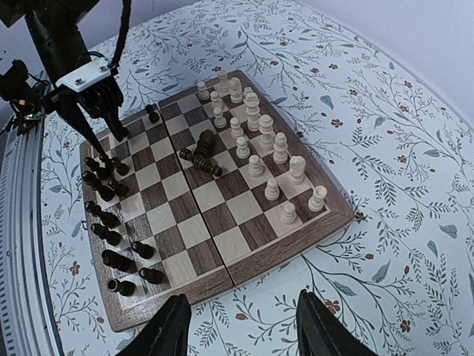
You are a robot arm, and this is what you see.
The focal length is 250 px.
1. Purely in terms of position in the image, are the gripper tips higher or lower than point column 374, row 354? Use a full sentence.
The gripper tips are higher in the image.
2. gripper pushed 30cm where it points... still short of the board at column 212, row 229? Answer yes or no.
no
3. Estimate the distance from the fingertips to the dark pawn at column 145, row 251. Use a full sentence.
The Euclidean distance from the gripper fingertips to the dark pawn at column 145, row 251 is 17.6cm.
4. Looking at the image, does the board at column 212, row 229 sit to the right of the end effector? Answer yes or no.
no
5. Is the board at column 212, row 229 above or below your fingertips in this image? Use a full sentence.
The board at column 212, row 229 appears above the fingertips in the image.
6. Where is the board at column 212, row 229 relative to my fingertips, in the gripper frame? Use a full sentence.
The TCP reaches the board at column 212, row 229 after a tool-frame translation of 2.7cm to the left, 7.0cm down and 14.5cm forward.
